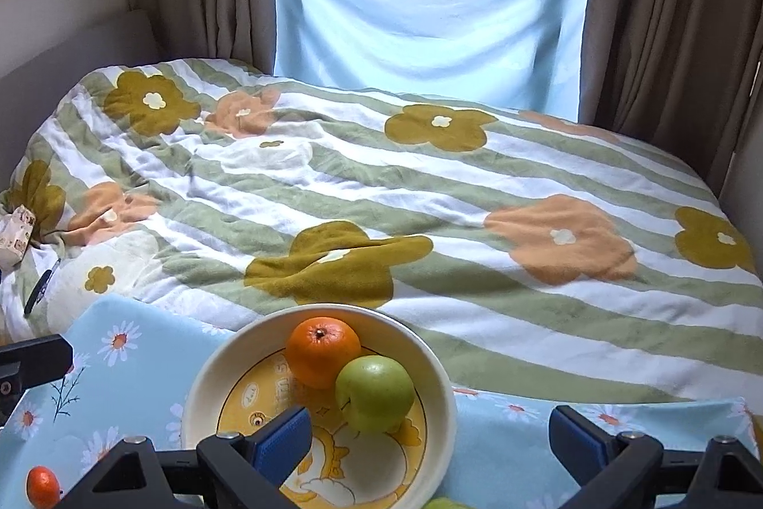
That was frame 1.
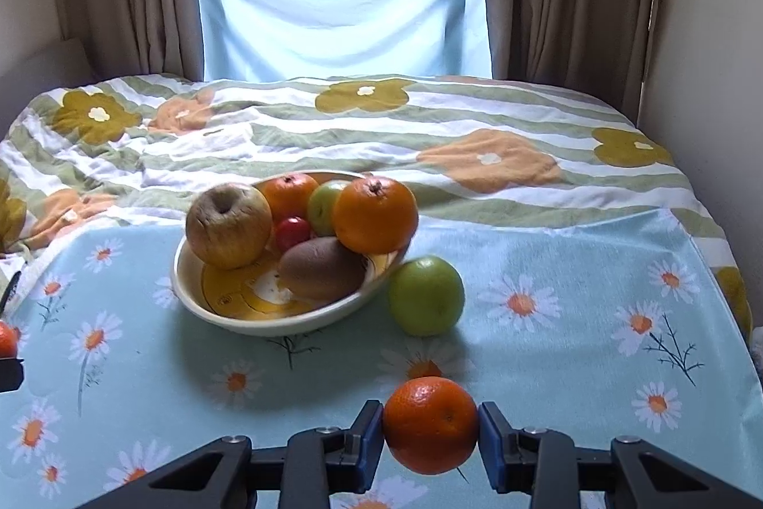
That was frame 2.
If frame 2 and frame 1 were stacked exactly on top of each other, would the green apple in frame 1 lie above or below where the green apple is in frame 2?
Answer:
below
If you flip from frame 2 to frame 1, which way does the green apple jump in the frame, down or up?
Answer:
down
